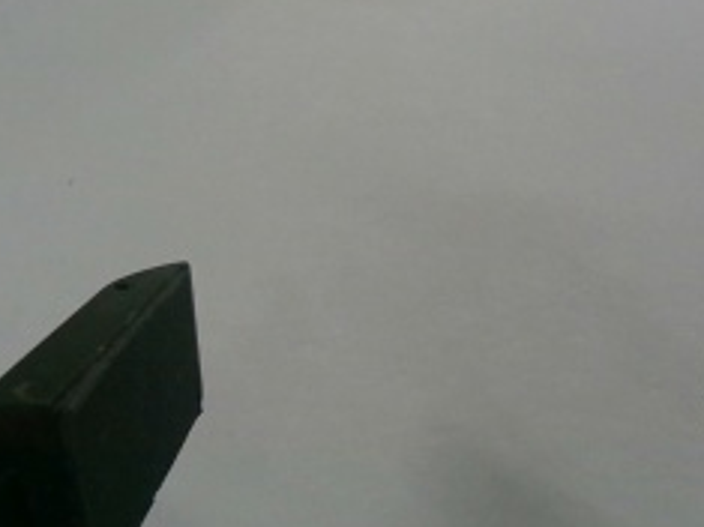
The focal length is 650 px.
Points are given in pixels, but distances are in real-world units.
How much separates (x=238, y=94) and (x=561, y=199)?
4.53 inches

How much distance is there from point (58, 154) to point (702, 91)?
213 millimetres

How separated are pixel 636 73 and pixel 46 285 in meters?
0.198

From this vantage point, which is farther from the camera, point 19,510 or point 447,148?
point 447,148

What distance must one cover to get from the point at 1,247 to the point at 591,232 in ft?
0.557

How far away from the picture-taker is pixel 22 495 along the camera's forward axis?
0.067m

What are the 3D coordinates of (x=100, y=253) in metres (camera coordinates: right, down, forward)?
(-0.071, -0.003, 0.191)

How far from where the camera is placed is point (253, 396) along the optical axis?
0.159m

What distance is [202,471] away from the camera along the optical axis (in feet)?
0.490

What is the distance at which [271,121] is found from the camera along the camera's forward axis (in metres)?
0.218

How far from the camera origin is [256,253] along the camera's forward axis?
0.185m

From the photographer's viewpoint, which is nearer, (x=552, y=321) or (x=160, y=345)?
(x=160, y=345)

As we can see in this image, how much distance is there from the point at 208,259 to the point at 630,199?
12.2 cm

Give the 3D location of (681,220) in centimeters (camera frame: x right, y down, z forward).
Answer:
(9.3, -1.2, 17.8)

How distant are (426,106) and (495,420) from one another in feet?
0.364

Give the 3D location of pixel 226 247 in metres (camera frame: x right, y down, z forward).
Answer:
(-0.035, -0.005, 0.188)

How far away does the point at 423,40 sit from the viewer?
0.237 meters

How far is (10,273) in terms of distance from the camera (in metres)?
0.189

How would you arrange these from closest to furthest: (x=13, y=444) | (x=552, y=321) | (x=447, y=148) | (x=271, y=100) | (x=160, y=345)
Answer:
(x=13, y=444)
(x=160, y=345)
(x=552, y=321)
(x=447, y=148)
(x=271, y=100)

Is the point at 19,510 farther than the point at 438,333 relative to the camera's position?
No

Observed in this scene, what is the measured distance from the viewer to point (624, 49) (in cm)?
22.5

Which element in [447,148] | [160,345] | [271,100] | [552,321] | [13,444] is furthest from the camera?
[271,100]

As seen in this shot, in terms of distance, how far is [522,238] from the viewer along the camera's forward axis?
0.589ft
